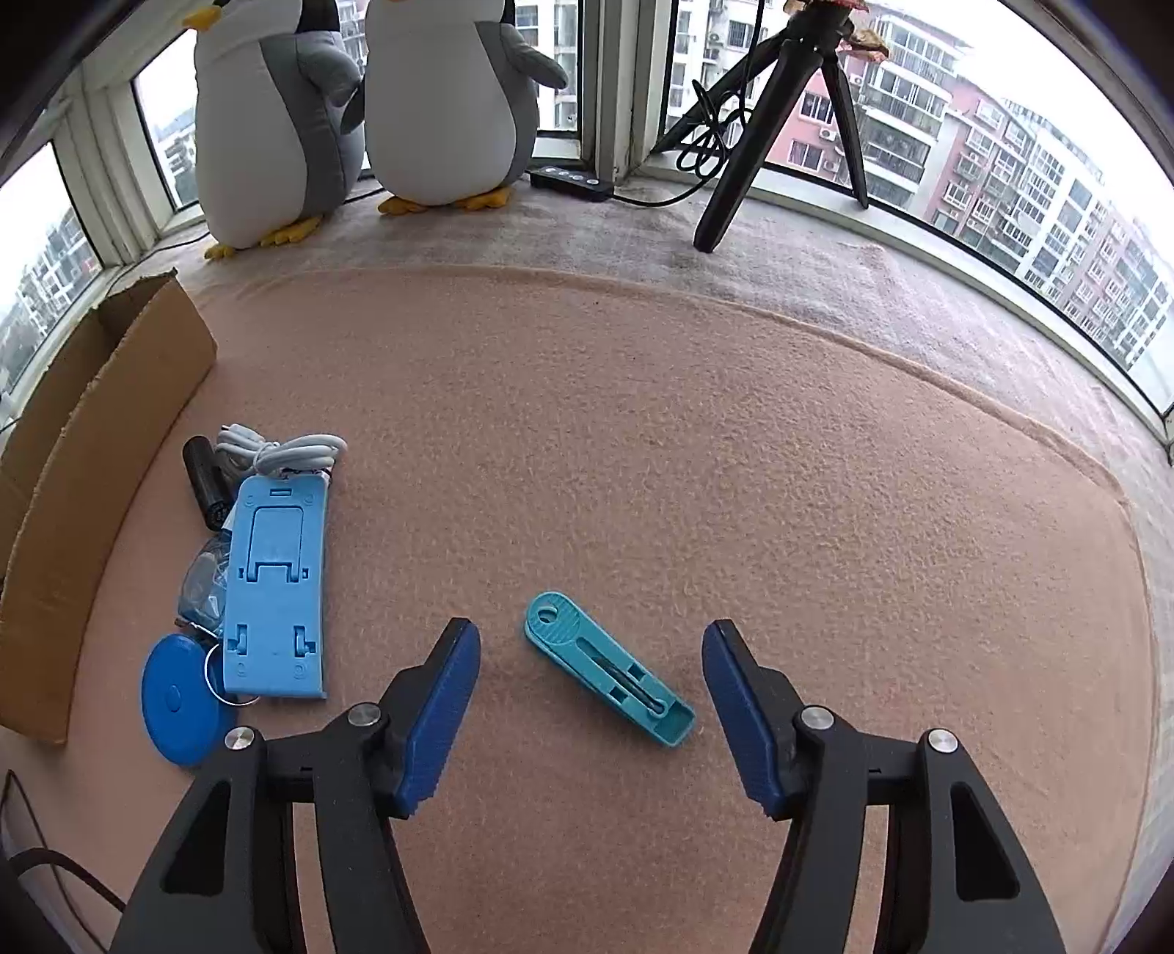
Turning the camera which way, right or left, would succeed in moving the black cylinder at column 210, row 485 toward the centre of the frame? left
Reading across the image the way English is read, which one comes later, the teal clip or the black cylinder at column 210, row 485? the teal clip
